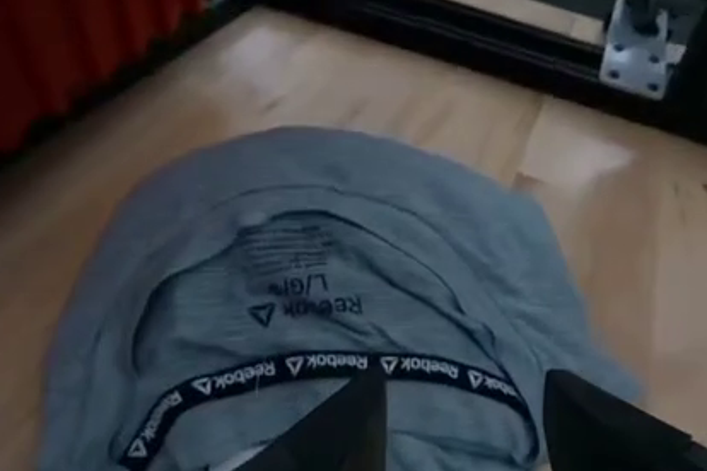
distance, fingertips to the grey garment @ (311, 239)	12.4 cm
